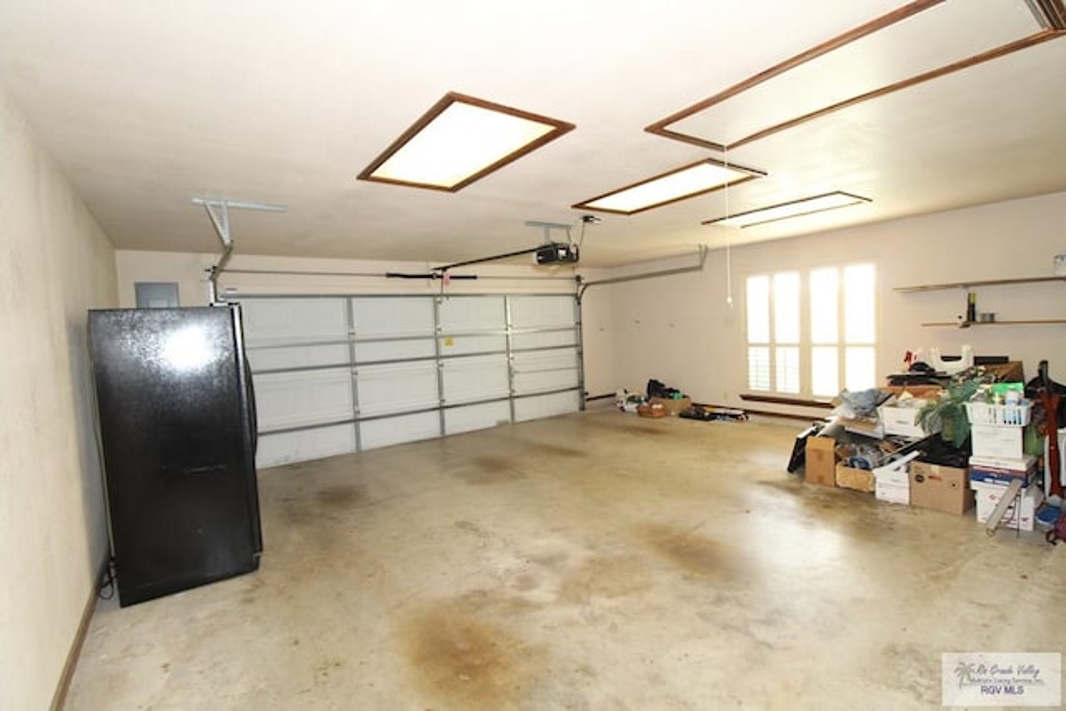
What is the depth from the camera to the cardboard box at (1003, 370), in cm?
457.2
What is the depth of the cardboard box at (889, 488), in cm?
394.3
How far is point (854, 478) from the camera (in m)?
4.258
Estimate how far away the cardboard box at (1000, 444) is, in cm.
346.1
